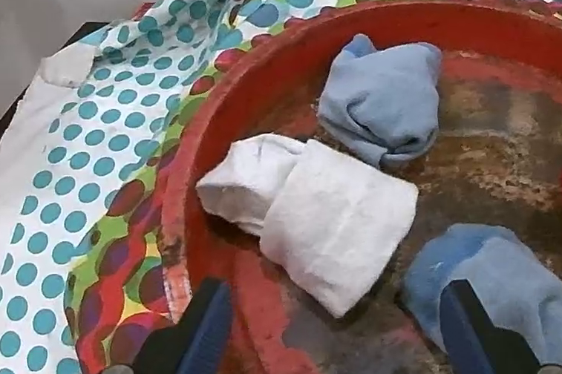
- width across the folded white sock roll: 5.2cm.
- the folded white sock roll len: 7.4cm.
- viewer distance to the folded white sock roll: 16.8cm.
